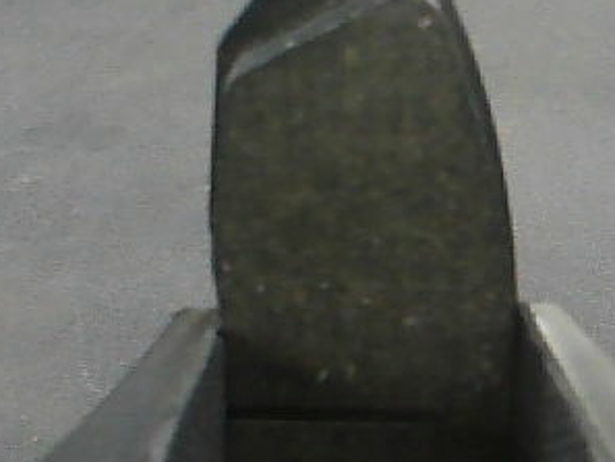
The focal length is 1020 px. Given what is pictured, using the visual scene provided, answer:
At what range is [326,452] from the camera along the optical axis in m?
0.122

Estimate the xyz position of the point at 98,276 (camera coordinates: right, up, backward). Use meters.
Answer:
(-0.111, -0.024, -0.561)

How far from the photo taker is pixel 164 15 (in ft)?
2.661

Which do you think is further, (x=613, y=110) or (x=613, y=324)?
(x=613, y=110)

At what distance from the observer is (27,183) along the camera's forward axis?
2.107 feet

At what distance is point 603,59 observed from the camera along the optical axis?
677 mm

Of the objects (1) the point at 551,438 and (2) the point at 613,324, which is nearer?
(1) the point at 551,438

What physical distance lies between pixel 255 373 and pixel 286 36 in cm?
3.9

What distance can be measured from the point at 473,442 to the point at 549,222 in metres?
0.441

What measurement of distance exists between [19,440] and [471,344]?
1.299 feet

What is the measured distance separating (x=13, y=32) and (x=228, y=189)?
757mm

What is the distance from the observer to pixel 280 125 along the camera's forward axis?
0.369 feet

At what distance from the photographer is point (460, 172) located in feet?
0.373

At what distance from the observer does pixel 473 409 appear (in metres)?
0.121

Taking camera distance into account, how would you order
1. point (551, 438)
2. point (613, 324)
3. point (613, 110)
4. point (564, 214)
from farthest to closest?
1. point (613, 110)
2. point (564, 214)
3. point (613, 324)
4. point (551, 438)

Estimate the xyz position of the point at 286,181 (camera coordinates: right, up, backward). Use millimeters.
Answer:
(-2, 6, -114)

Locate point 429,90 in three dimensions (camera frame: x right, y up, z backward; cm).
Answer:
(1.3, 1.5, -11.1)

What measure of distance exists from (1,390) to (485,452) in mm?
419

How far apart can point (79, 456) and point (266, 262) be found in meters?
0.032

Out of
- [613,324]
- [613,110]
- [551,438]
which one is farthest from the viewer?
[613,110]

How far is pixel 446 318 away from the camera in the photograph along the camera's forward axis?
0.118 m

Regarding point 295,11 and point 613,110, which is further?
point 613,110

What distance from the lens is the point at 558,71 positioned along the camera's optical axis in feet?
2.205
